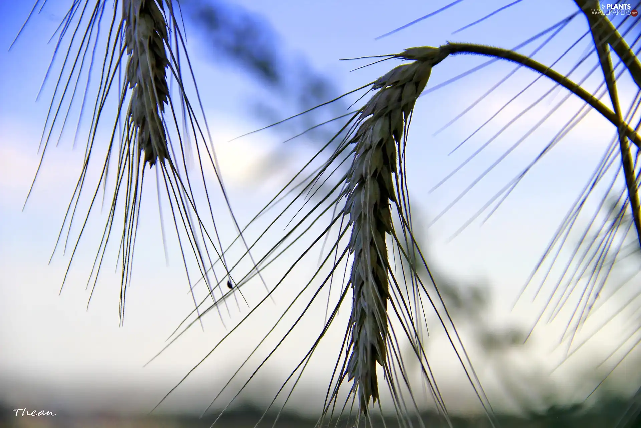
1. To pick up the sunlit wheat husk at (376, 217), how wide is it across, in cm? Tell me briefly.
It measures about 1.2 centimeters.
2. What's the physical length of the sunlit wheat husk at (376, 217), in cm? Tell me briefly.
close to 9.0 centimeters
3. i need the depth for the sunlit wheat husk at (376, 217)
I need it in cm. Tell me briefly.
13.9 centimeters.
